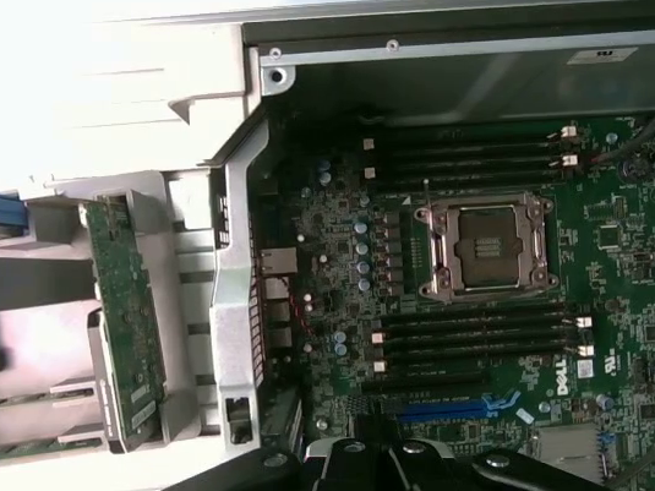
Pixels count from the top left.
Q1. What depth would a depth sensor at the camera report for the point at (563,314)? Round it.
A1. 34 centimetres

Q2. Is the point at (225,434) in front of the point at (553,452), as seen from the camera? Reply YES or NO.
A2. YES

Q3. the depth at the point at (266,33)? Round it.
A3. 21 centimetres

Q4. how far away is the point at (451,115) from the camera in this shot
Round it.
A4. 34 centimetres

